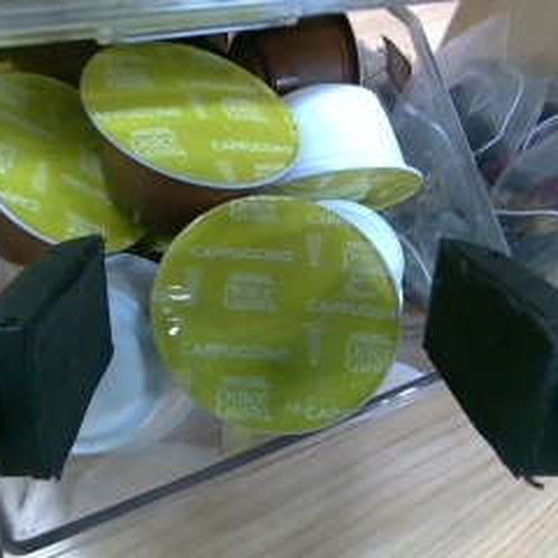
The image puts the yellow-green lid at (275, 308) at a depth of 4.1 inches.
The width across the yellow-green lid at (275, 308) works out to 2.0 inches.
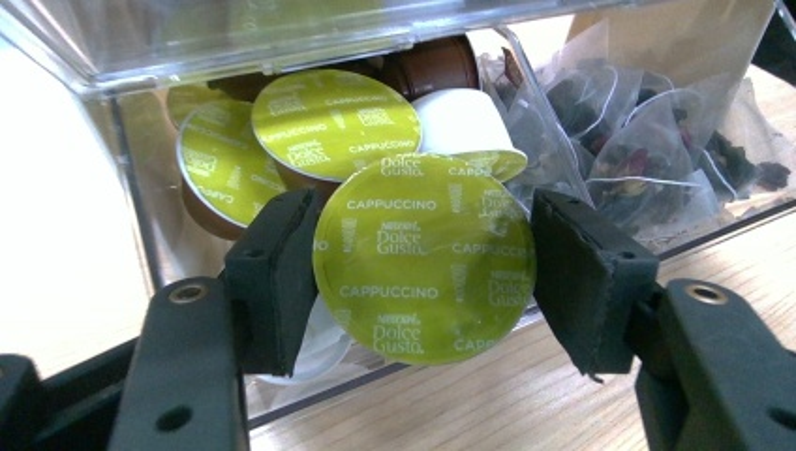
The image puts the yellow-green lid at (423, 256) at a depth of 3.4 inches.
